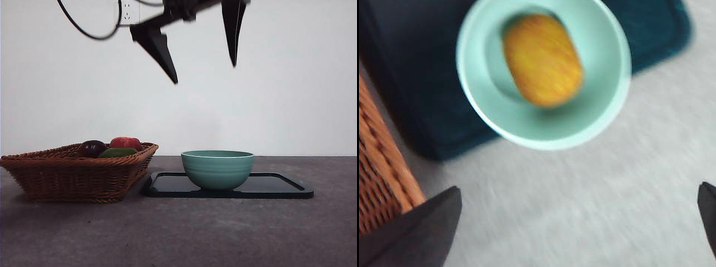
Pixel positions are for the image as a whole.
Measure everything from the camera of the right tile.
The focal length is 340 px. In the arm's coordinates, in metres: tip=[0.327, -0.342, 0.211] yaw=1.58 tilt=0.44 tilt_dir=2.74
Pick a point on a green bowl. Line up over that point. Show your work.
Green bowl: pixel (598, 115)
Where the gripper would land: (544, 153)
Offset right in the picture: about 0.037 m
Offset up in the picture: about 0.032 m
Picture right, in the arm's axes = (cos(yaw), sin(yaw)) = (cos(1.58), sin(1.58)) = (-0.009, 1.000)
Picture up, in the arm's axes = (-sin(yaw), cos(yaw)) = (-1.000, -0.009)
Move = offset right * picture right + offset up * picture up = 0.037 * (-0.009, 1.000) + 0.032 * (-1.000, -0.009) = (-0.032, 0.037) m
Goal = tip + move = (0.327, -0.342) + (-0.032, 0.037) = (0.295, -0.305) m
Length of the move = sqrt((-0.032)^2 + 0.037^2) = 0.049 m
Lined up to begin with (within 0.02 m)? 0.049 >= 0.02, so no
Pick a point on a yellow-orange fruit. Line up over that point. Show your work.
Yellow-orange fruit: pixel (543, 59)
Where the gripper would land: (544, 153)
Offset right in the picture: about -0.004 m
Offset up in the picture: about 0.075 m
Picture right, in the arm's axes = (cos(yaw), sin(yaw)) = (cos(1.58), sin(1.58)) = (-0.009, 1.000)
Picture up, in the arm's axes = (-sin(yaw), cos(yaw)) = (-1.000, -0.009)
Move = offset right * picture right + offset up * picture up = -0.004 * (-0.009, 1.000) + 0.075 * (-1.000, -0.009) = (-0.075, -0.005) m
Goal = tip + move = (0.327, -0.342) + (-0.075, -0.005) = (0.252, -0.347) m
Length of the move = sqrt((-0.075)^2 + (-0.005)^2) = 0.075 m
Lined up to begin with (within 0.02 m)? 0.075 >= 0.02, so no
